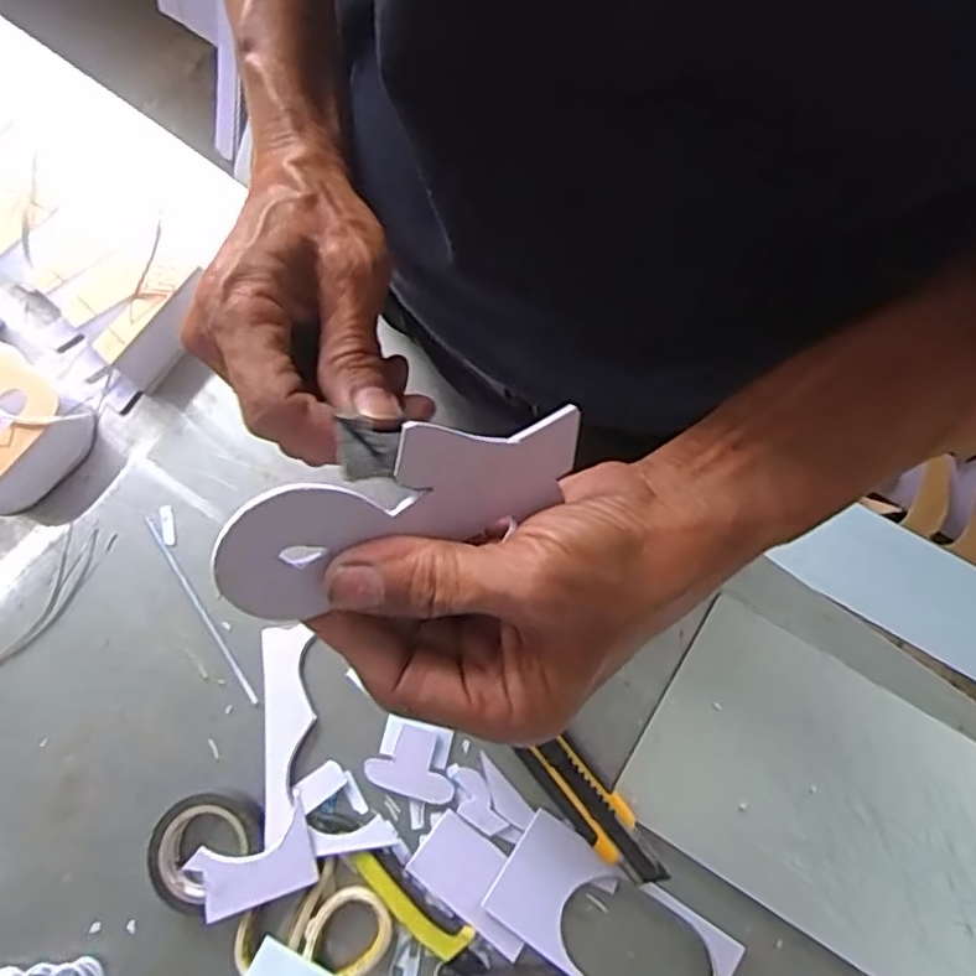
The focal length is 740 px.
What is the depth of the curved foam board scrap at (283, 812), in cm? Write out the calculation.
Edge pixels: (262, 630), (262, 904)
Real size ~ 15.3 cm
Size in pixels = 904 - 630 = 274 px
Depth = focal length * real size / size in pixels = 740 * 15.3 / 274 = 41.3 cm
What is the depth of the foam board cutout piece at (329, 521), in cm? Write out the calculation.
Edge pixels: (212, 577), (577, 408)
Real size ~ 12.2 cm
Size in pixels = sqrt((577 - 212)**2 + (577 - 408)**2) = 402 px
Depth = focal length * real size / size in pixels = 740 * 12.2 / 402 = 22.5 cm
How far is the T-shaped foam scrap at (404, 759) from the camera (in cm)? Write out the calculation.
Edge pixels: (366, 778), (448, 779)
Real size ~ 4.6 cm
Size in pixels = sqrt((448 - 366)**2 + (779 - 778)**2) = 82 px
Depth = focal length * real size / size in pixels = 740 * 4.6 / 82 = 41.5 cm
